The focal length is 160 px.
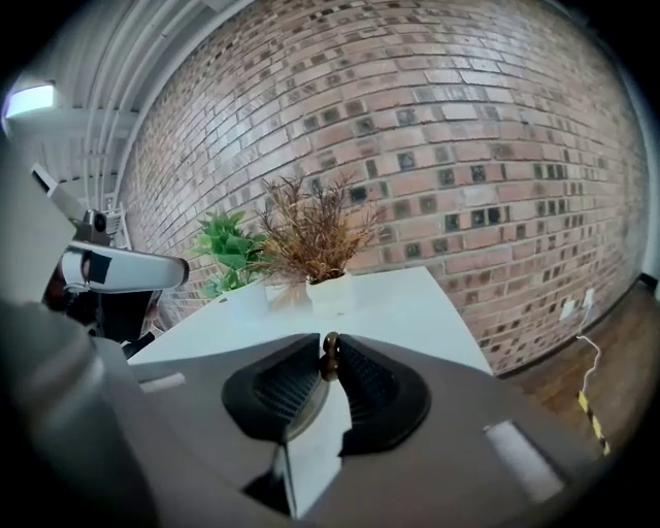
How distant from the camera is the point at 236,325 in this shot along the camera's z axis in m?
0.351

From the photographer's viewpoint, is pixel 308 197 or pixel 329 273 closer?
pixel 329 273

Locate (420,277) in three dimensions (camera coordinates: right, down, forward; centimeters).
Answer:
(22.4, 4.2, 35.1)

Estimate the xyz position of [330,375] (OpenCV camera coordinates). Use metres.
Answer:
(0.001, 0.081, 0.095)

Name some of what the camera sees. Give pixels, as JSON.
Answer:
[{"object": "spoon", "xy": [331, 354]}]

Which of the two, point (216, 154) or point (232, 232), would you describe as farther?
point (216, 154)

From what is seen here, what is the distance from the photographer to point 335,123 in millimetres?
339

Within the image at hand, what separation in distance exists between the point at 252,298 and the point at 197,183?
62.1cm

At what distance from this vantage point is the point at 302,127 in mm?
362

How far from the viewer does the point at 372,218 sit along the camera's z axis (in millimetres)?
401

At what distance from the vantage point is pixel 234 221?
356 millimetres

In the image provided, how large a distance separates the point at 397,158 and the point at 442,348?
41.3 centimetres

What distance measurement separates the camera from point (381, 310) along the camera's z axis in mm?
283

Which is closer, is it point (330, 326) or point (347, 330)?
point (347, 330)

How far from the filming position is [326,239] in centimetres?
23.2

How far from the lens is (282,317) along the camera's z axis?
13.60 inches

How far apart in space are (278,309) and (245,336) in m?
0.107

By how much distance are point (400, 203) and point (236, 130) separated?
60.6 cm
